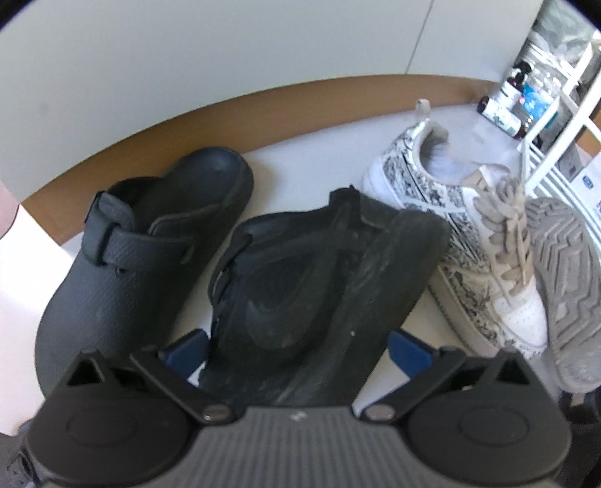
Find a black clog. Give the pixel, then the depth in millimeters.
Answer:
[147,240], 165 millimeters

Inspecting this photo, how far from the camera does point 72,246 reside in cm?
23.9

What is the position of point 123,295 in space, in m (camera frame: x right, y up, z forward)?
(-0.121, -0.022, 0.161)

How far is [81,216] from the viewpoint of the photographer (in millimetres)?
242

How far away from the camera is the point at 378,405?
61 millimetres

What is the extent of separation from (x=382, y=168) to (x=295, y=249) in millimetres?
173

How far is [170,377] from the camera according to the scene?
7.1 cm

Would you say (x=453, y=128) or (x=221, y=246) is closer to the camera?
(x=221, y=246)

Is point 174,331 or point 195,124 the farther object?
point 195,124

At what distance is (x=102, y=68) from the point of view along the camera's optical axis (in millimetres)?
134

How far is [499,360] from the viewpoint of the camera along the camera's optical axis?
2.82 inches

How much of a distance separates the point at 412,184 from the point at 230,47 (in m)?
0.214

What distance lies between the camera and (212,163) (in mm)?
253

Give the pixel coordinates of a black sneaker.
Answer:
[319,277]

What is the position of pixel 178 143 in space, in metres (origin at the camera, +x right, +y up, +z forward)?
(-0.129, 0.126, 0.253)

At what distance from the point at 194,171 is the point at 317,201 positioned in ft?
0.445

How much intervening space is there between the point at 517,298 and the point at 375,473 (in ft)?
0.827

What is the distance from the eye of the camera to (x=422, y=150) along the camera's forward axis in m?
0.236

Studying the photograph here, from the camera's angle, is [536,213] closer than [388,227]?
No
